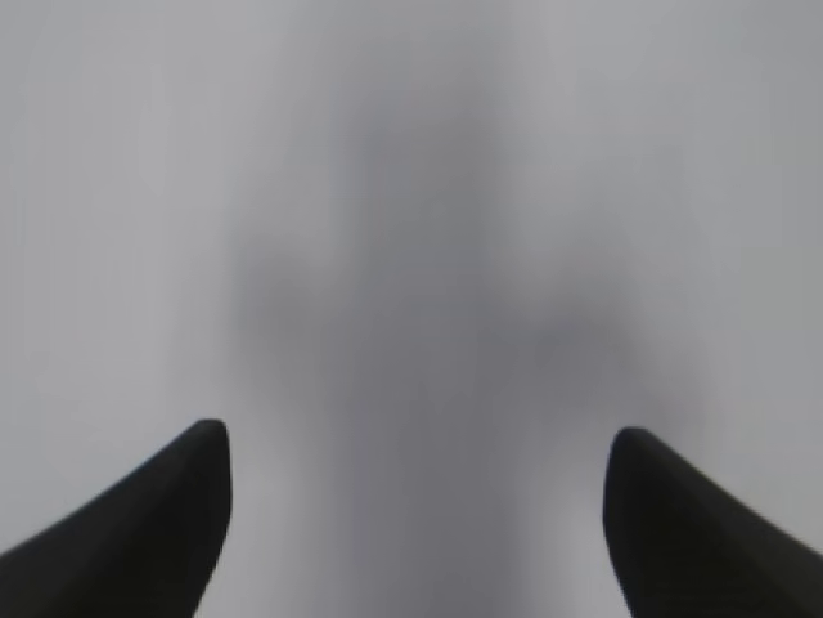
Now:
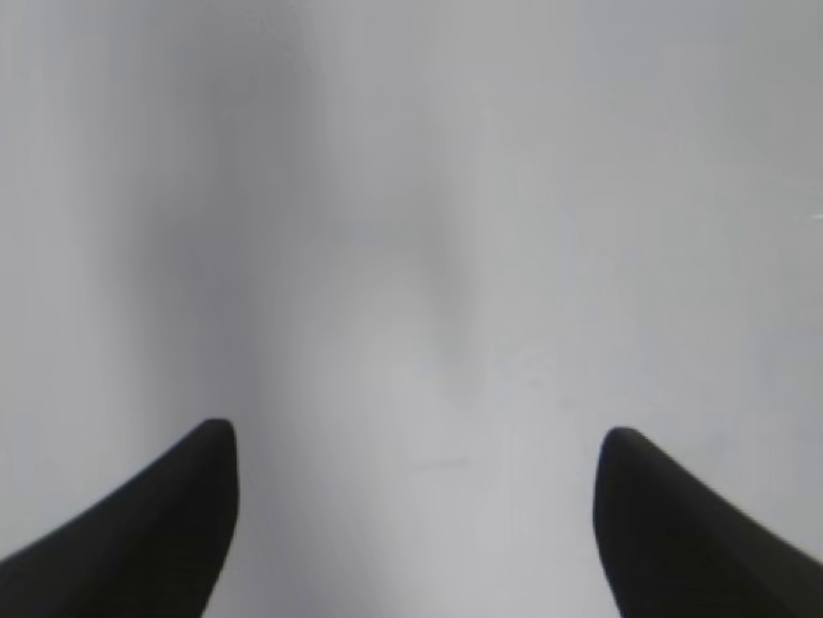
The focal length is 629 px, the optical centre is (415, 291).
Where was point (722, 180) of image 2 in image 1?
out of view
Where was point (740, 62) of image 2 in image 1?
out of view
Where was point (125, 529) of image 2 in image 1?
on the gripper
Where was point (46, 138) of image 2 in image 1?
[88, 443]
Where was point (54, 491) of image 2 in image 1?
out of view
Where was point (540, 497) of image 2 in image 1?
out of view
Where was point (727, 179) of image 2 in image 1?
out of view
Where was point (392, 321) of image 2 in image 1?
out of view
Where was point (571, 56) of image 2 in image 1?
out of view
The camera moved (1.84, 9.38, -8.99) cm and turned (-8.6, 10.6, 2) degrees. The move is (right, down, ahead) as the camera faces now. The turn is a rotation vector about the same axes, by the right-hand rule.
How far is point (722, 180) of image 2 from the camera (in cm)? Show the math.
Same point in image 1: out of view, so can't triangulate
Depth by eye ≈ 26.5 cm
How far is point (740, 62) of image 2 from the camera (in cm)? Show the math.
Same point in image 1: out of view, so can't triangulate
Depth by eye ≈ 26.5 cm
